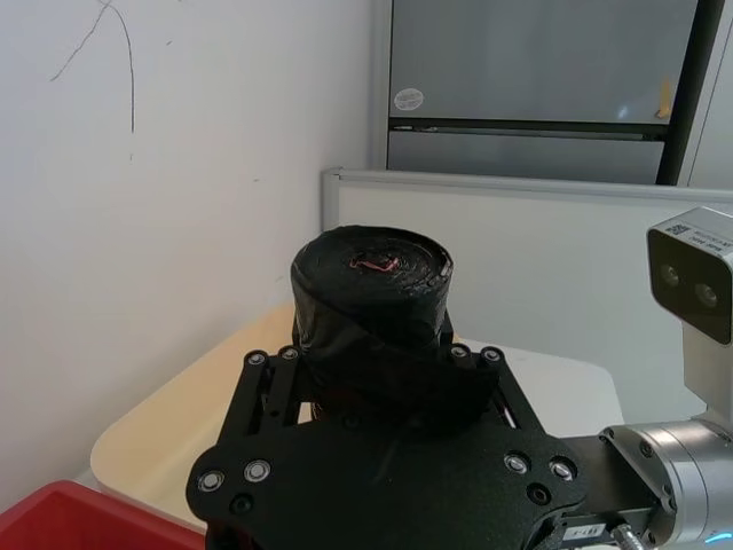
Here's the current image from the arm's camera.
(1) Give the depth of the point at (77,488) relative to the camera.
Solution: around 0.320 m
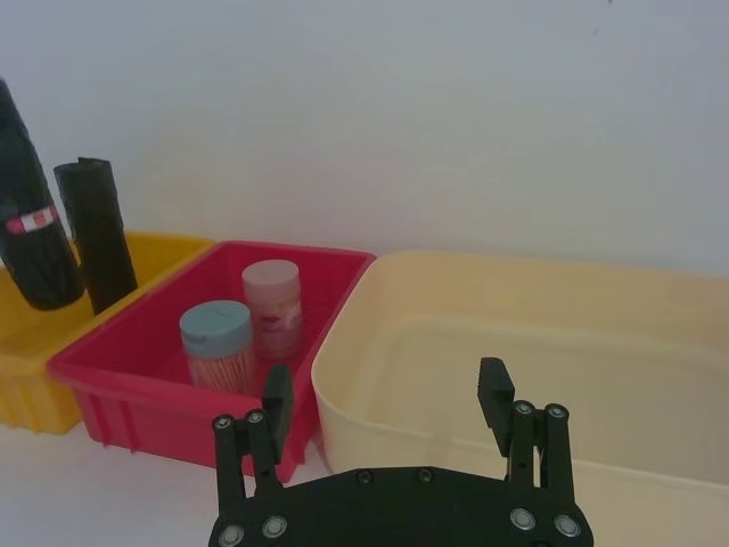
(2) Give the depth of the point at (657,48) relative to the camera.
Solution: around 0.351 m
